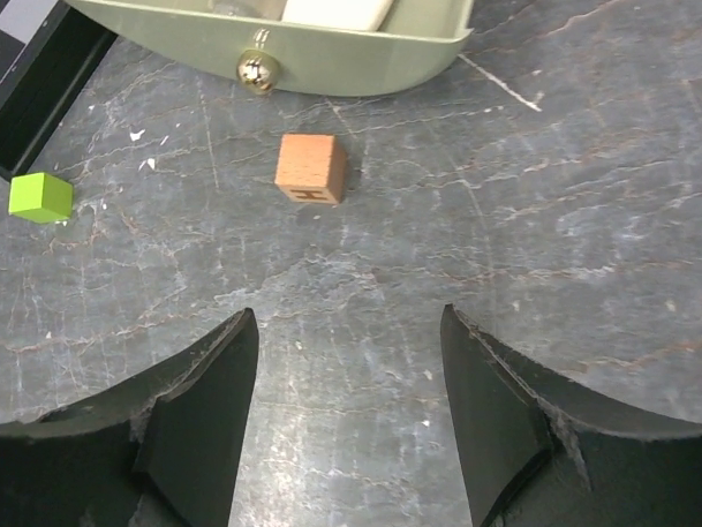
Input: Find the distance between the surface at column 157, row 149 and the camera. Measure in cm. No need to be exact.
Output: Maybe 33 centimetres.
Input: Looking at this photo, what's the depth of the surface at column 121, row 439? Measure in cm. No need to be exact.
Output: Close to 6 centimetres.
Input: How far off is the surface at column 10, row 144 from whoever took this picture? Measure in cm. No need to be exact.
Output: Maybe 33 centimetres.
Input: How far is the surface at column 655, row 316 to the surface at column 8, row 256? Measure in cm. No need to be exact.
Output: Estimated: 39 centimetres.
